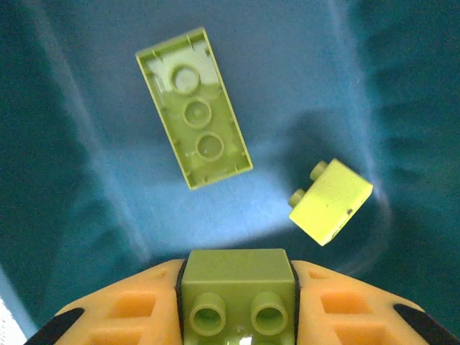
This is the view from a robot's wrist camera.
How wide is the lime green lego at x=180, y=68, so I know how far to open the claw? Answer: Maybe 3.1 cm.
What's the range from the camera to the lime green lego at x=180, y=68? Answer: Its depth is about 12.0 cm.
